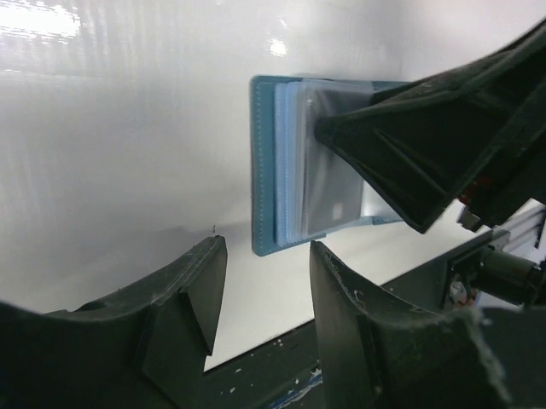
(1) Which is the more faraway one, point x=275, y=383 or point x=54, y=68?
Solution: point x=275, y=383
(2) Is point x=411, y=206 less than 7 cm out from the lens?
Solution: no
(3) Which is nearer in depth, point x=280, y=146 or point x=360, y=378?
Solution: point x=360, y=378
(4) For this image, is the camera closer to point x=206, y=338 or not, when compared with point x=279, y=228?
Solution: yes
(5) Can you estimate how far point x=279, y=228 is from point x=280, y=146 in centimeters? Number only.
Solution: 5.0
